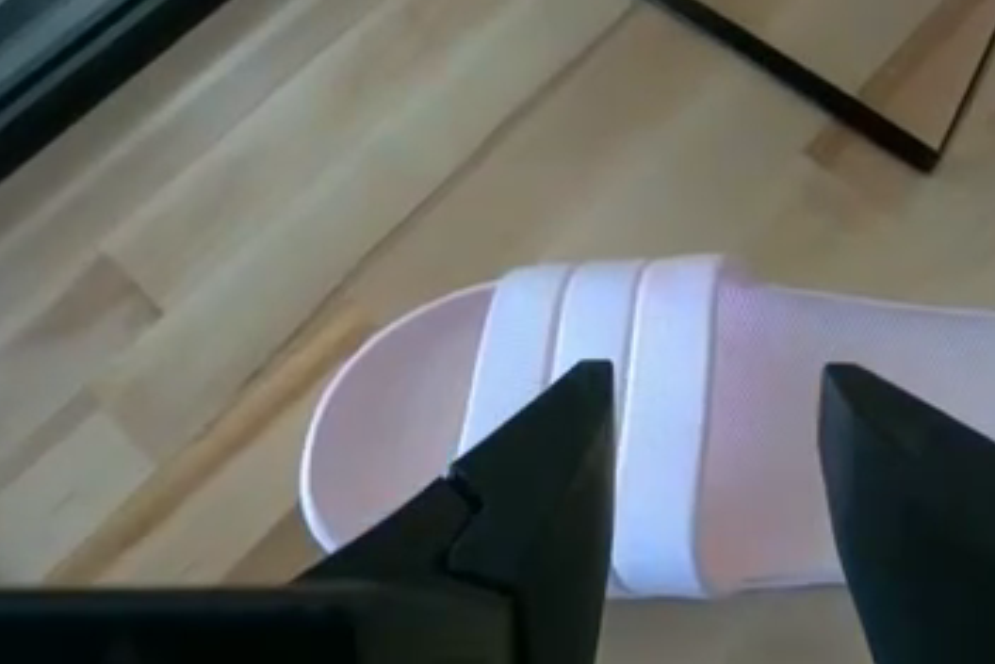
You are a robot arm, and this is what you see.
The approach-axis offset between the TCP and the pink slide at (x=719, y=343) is 13.7 centimeters.
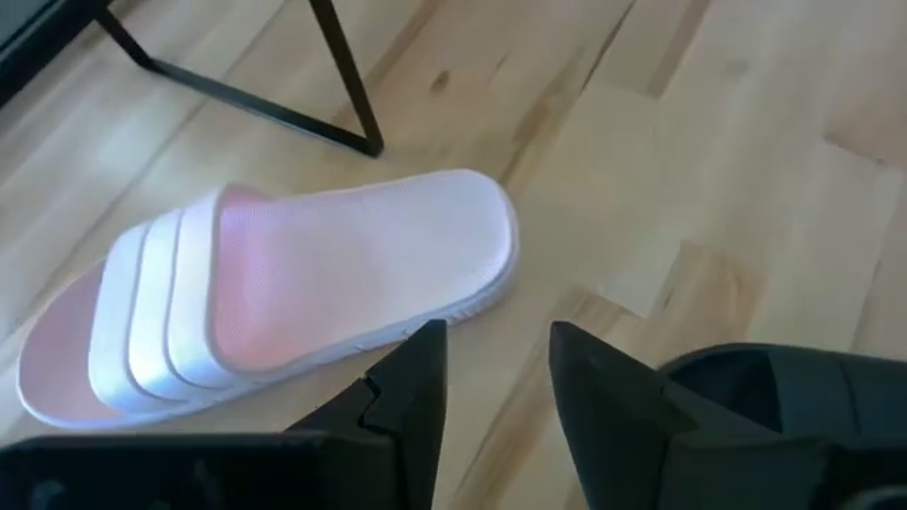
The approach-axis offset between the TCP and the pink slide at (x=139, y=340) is 8.1 centimeters.
